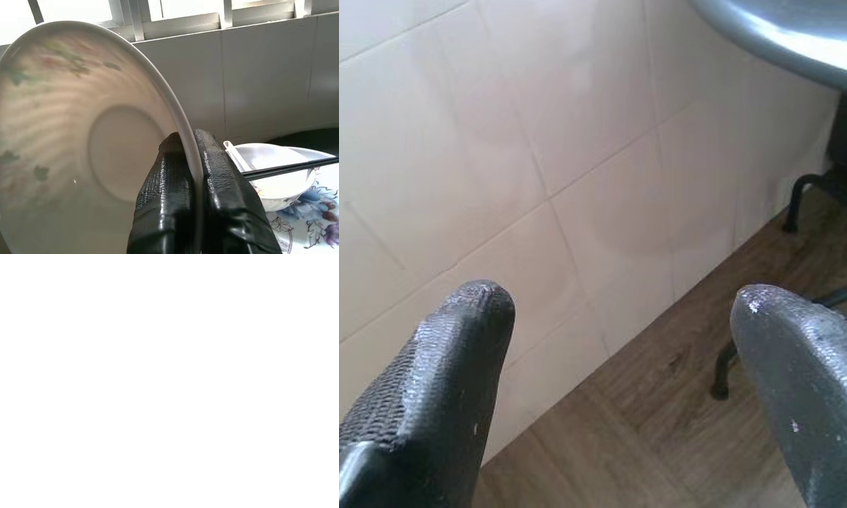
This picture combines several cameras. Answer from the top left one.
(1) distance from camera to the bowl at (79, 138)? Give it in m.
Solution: 0.155 meters.
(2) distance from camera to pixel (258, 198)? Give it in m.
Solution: 0.061 meters.
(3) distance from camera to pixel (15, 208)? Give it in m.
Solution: 0.140 meters.
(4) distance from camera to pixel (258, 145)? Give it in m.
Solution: 0.351 meters.
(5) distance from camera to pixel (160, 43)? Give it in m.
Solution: 0.396 meters.
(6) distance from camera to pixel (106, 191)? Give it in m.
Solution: 0.156 meters.
